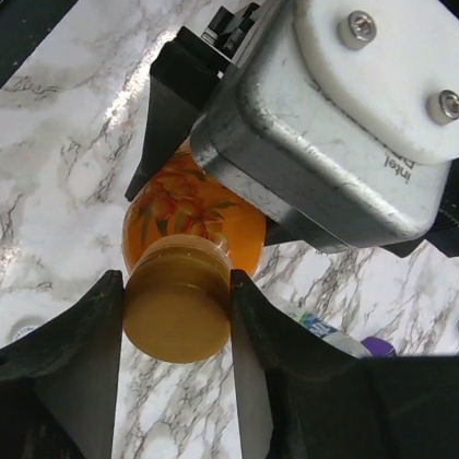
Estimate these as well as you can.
The orange bottle at x=190, y=232: how far in front of the fingers, along the direction the hand points?
a: 4 centimeters
b: 2 centimeters
Answer:
b: 2 centimeters
